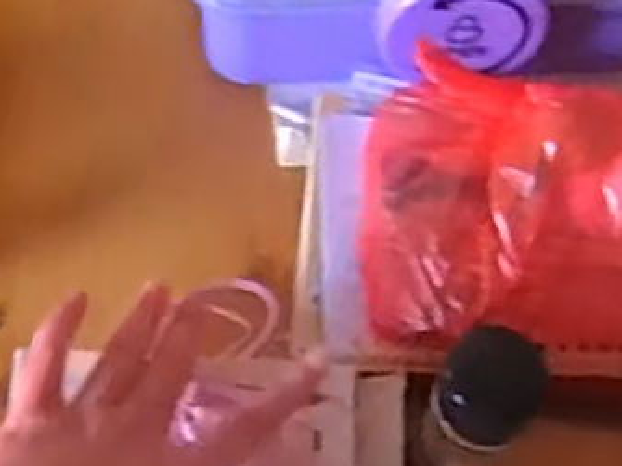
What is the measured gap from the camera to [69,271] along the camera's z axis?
55.2 centimetres

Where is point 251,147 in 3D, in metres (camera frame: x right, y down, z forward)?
(-0.031, -0.044, 0.591)

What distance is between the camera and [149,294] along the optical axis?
466 mm

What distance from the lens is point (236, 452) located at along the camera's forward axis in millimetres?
430

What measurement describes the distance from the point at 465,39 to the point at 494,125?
5.5cm

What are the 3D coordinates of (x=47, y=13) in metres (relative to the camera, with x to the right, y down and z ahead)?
(-0.144, -0.120, 0.621)

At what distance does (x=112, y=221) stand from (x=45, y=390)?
0.163 meters

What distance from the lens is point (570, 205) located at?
1.641 feet

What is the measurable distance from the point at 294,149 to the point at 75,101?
0.121 metres

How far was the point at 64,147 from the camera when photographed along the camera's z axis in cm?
58.4

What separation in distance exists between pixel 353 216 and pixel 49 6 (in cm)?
22.4

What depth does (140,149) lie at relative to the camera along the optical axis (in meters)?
0.589

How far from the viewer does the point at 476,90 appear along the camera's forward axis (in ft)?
1.706

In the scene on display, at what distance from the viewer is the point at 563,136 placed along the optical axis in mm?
488

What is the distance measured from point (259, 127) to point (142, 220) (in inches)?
3.14

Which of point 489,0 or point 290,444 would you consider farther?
point 489,0

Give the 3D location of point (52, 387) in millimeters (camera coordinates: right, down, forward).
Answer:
(-97, 58, 424)

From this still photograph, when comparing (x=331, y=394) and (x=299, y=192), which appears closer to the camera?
(x=331, y=394)

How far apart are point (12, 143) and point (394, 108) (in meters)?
0.197

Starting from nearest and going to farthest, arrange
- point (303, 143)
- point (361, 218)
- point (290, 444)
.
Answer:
1. point (290, 444)
2. point (361, 218)
3. point (303, 143)

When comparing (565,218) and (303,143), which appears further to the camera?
(303,143)

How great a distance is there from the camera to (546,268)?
504 mm

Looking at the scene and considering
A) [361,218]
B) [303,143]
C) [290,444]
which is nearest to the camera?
[290,444]
